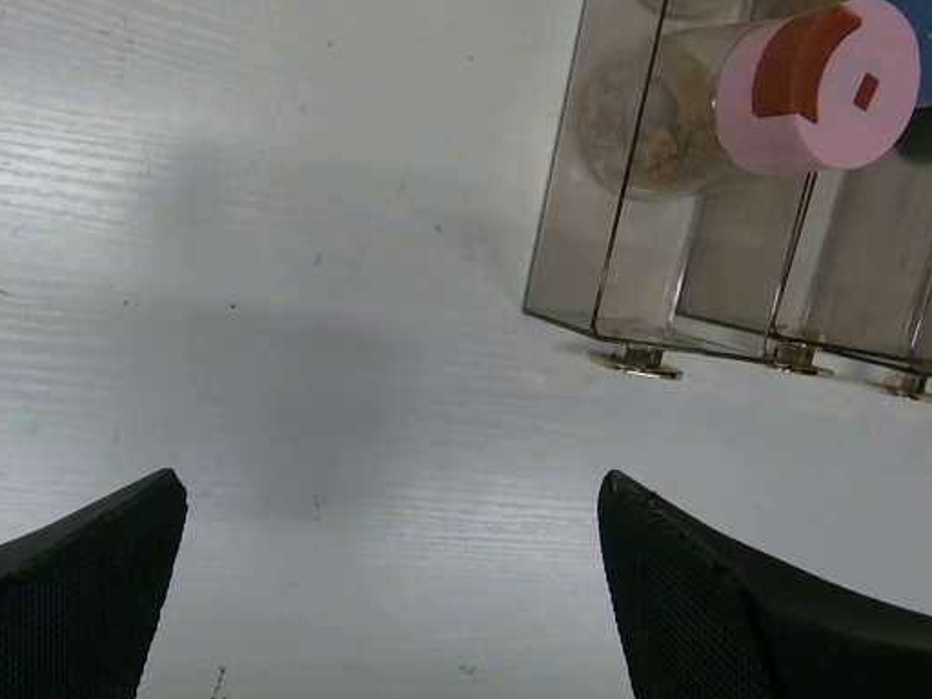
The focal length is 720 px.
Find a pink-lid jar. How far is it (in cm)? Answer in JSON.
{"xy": [801, 93], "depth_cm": 20.2}
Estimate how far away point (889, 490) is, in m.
0.416
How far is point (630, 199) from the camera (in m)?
0.315
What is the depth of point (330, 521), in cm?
31.0
